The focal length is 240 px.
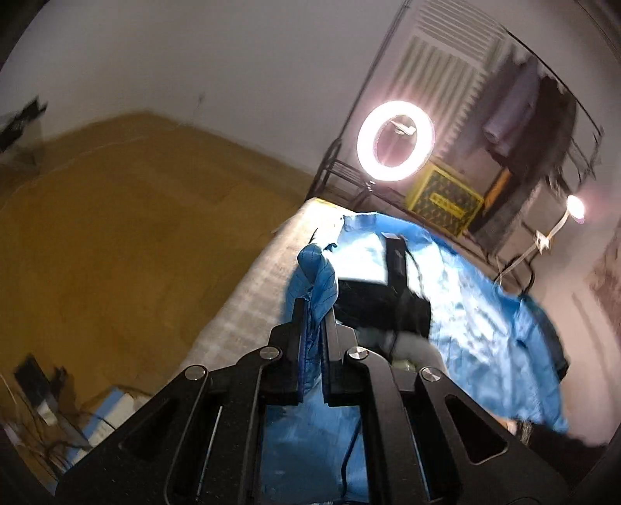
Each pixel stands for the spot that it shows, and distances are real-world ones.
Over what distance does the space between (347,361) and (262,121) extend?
1.85m

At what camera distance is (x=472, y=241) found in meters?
1.12

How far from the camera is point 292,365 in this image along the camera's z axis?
0.08 metres

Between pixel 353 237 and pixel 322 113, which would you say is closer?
pixel 353 237

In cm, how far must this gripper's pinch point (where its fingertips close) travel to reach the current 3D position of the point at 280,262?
30.0

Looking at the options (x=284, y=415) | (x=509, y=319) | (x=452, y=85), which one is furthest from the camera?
(x=452, y=85)

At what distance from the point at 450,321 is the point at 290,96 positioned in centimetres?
162.9

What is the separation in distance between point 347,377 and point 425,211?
1.20 m

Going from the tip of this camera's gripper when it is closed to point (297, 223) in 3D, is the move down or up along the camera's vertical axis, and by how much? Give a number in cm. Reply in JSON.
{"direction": "up", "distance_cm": 8.7}

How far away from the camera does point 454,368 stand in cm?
32.4

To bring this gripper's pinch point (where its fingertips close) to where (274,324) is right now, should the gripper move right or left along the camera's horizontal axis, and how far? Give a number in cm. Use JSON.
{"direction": "left", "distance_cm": 5.1}

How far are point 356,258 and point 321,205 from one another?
0.21m

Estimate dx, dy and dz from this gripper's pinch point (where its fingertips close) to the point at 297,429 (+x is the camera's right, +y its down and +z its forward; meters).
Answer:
(-0.014, 0.160, 0.072)

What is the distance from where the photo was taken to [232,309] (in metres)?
0.32

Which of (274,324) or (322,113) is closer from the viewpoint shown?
(274,324)

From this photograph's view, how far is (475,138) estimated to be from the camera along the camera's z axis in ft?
2.43

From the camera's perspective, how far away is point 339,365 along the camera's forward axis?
78mm

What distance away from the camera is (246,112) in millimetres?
1592

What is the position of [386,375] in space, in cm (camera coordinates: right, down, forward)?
(2.4, 4.1, 6.6)

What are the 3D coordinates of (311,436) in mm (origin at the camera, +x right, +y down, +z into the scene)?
(0, 204, 200)

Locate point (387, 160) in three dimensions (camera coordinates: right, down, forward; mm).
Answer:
(249, -281, 716)

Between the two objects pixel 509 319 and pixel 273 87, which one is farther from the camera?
pixel 273 87

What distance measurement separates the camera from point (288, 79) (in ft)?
4.43

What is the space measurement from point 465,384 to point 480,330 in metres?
0.18

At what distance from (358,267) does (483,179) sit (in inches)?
45.73

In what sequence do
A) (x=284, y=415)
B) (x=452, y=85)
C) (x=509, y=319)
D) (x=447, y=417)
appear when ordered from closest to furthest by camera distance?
(x=447, y=417), (x=284, y=415), (x=509, y=319), (x=452, y=85)

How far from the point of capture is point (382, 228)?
0.64 metres
